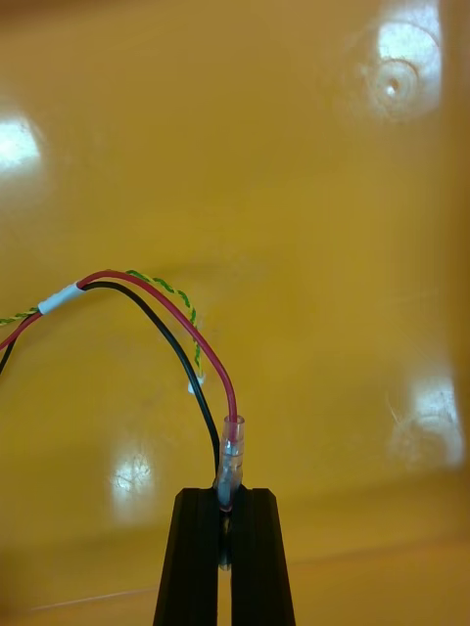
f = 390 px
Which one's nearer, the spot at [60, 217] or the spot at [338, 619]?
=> The spot at [60, 217]
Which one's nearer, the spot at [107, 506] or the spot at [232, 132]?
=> The spot at [232, 132]
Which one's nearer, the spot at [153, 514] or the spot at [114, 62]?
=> The spot at [114, 62]
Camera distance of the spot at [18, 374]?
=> ~16.4 centimeters
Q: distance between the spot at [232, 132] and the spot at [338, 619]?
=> ~21.5 centimeters
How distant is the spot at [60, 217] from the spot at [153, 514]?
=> ~14.4 centimeters
